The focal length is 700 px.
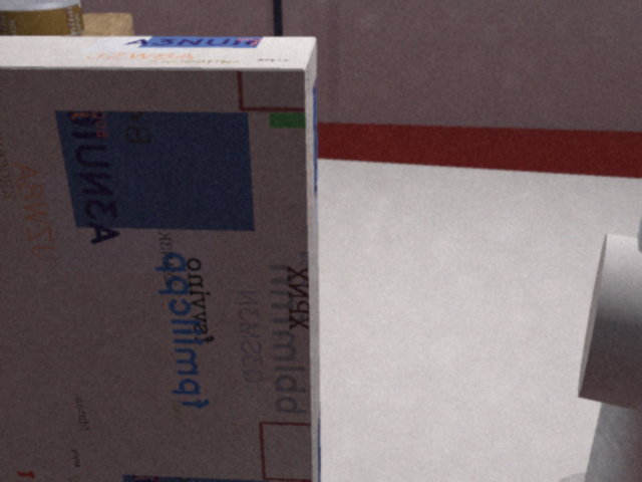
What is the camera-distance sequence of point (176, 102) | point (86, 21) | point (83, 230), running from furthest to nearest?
point (86, 21) → point (83, 230) → point (176, 102)

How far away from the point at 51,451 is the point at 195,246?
0.139 meters

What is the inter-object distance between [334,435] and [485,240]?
1.090 feet

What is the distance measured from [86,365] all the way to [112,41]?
0.141 m

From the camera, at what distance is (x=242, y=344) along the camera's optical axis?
0.988 feet

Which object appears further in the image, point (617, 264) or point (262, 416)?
point (262, 416)

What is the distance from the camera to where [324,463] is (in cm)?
45.0

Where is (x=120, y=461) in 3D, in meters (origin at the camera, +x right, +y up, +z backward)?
(-0.097, -0.107, -0.337)

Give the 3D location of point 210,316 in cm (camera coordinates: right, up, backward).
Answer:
(-4.7, -3.2, -29.6)

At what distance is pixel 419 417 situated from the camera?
489mm

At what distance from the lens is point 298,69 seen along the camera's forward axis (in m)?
0.246

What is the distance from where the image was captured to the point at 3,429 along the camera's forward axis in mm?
332

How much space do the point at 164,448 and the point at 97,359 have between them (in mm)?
56

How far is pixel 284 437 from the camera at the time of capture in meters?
0.323

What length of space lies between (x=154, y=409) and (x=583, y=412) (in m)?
0.316

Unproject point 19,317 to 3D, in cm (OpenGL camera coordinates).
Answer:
(-13.1, -3.3, -30.2)

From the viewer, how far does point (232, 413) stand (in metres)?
0.319

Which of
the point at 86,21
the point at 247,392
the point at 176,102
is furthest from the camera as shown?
the point at 86,21

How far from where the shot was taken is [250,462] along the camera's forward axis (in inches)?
13.07

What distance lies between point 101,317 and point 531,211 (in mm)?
602

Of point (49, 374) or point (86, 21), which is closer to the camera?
point (49, 374)

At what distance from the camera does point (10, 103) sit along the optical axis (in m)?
0.258

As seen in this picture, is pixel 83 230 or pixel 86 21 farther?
pixel 86 21
